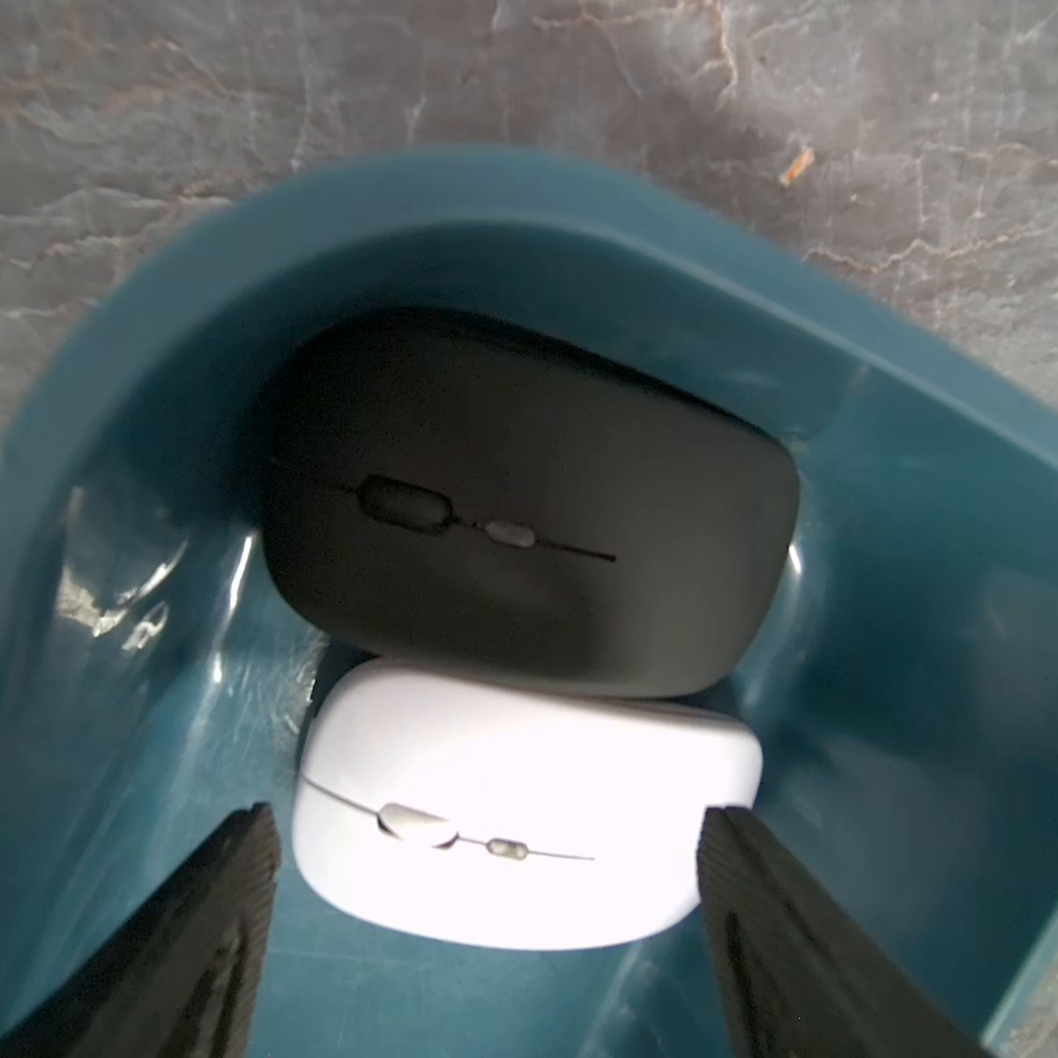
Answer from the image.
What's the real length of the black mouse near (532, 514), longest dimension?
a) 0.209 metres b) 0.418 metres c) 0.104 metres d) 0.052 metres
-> c
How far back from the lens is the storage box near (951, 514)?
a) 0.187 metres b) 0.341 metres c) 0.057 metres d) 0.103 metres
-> d
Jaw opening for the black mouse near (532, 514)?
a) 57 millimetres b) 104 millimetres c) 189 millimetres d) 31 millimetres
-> a
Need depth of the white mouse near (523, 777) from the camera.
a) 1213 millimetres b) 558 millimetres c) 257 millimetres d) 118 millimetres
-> d
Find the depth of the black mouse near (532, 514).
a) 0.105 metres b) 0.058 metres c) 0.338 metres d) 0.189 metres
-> a
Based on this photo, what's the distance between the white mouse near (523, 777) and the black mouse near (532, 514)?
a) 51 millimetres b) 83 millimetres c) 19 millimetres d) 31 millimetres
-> a
